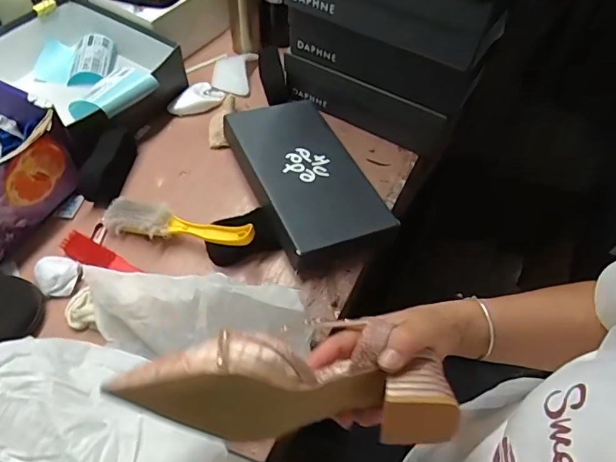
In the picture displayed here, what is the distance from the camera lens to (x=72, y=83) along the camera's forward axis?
2.764 ft

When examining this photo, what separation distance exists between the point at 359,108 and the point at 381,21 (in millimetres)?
177

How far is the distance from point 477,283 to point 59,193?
3.745 feet

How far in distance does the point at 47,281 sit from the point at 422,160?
602mm

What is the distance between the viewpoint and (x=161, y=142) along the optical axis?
0.768 metres

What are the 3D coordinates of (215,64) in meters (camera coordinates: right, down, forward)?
(-0.178, -0.319, 0.887)

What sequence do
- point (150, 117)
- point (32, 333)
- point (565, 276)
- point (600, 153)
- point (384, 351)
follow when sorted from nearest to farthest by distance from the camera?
1. point (384, 351)
2. point (32, 333)
3. point (150, 117)
4. point (600, 153)
5. point (565, 276)

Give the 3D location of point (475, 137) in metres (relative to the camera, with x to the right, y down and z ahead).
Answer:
(0.406, -0.226, 1.150)

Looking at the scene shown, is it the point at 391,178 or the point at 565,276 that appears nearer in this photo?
the point at 391,178

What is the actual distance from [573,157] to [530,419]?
39.31 inches

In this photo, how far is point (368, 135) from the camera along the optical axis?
813 millimetres

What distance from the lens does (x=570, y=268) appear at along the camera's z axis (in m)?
1.343

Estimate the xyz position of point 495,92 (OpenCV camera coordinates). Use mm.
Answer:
(405, -299, 1027)

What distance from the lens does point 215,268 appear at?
0.663 meters

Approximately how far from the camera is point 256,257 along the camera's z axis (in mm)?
672

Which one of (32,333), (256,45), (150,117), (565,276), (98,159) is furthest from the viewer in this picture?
(565,276)

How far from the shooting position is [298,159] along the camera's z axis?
2.306ft

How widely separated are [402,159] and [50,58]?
2.187 ft

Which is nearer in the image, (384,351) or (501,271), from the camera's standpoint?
(384,351)

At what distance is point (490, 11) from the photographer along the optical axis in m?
0.565

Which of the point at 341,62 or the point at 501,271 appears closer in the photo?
the point at 341,62

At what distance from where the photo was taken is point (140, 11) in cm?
80.9

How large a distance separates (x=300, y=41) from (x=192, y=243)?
1.193 feet
